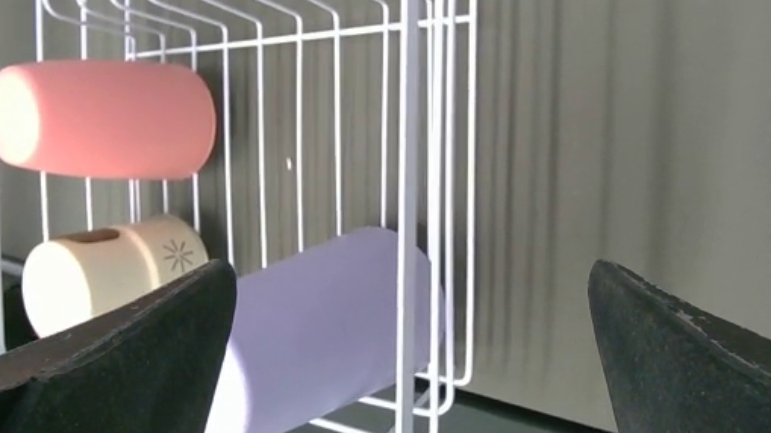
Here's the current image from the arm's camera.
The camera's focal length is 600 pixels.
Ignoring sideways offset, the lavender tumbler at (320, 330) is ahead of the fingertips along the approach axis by 3.2 cm.
